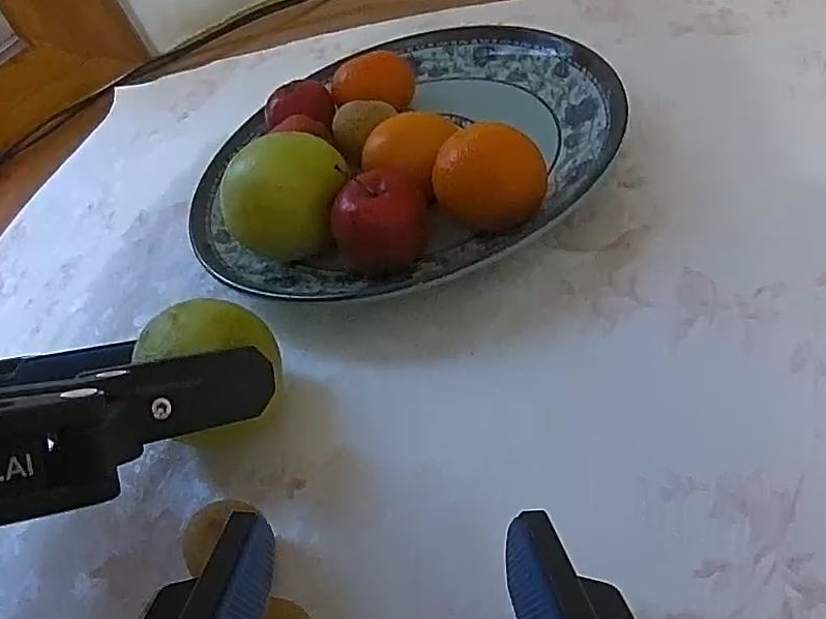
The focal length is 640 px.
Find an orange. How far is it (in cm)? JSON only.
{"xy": [492, 171], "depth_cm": 18.1}
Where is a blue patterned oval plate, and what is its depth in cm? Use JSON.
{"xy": [537, 82], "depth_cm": 24.6}
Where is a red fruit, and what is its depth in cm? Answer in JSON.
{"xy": [377, 217], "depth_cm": 18.6}
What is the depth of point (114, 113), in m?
0.440
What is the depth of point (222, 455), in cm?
19.1
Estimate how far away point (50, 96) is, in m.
0.505
